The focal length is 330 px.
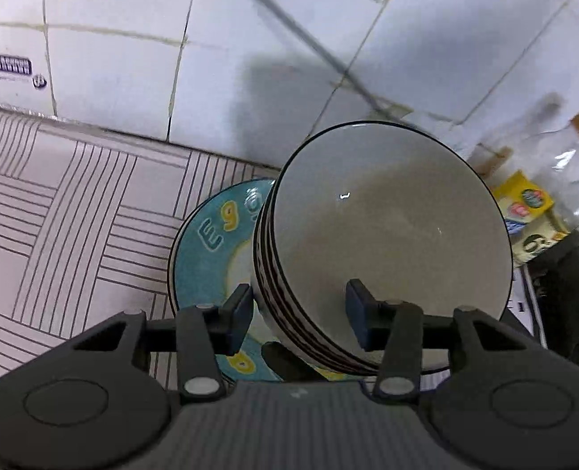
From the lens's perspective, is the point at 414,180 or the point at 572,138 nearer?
the point at 414,180

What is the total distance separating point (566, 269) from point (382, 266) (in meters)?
0.53

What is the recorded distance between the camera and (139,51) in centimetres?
24.7

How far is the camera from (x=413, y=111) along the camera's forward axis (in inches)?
12.29

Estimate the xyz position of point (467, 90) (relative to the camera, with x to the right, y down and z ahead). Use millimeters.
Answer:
(184, -148, 285)

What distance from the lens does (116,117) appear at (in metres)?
0.31

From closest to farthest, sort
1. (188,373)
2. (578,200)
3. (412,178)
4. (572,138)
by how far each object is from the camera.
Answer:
(188,373) < (412,178) < (572,138) < (578,200)

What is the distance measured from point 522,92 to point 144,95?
40.4 centimetres

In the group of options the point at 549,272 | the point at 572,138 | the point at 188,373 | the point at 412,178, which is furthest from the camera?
the point at 549,272

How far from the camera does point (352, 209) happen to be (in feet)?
0.57

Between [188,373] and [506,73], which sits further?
[506,73]

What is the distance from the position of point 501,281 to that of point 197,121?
306mm

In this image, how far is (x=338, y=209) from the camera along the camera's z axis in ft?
0.56

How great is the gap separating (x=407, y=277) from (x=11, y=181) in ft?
1.16

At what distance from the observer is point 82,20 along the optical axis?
0.21 meters

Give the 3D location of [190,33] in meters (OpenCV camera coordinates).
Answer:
(-0.086, -0.172, 0.239)

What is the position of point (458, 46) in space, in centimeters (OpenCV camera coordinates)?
(15.7, -17.3, 24.4)

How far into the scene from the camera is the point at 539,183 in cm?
29.7

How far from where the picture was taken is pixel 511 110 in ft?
0.98

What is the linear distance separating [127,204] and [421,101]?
30.7cm

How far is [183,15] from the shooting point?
8.80 inches

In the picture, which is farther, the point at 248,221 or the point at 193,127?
the point at 193,127

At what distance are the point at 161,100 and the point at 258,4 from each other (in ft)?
0.45
